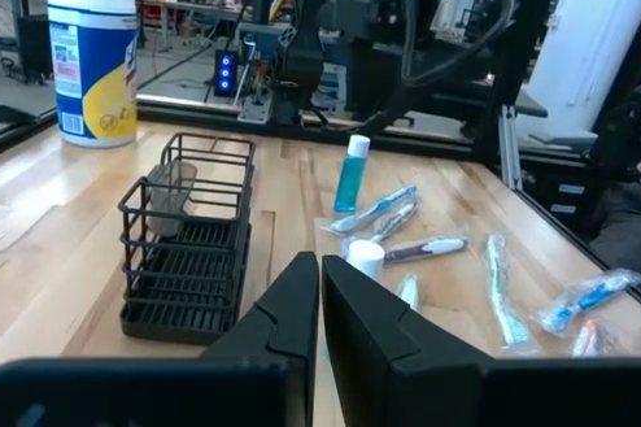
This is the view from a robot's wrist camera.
Does `assert z(the small blue bottle at <360, 142>) >= z(the white cap at <365, 252>)` pass, with z the distance along the camera's optical axis? yes
Pulled directly away from the camera, would the white cap at <365, 252> lead the way ahead of the small blue bottle at <360, 142>? no
With y measured upward from the image's bottom edge, which of the white cap at <365, 252> or the small blue bottle at <360, 142> comes first when sorting by y descending? the small blue bottle
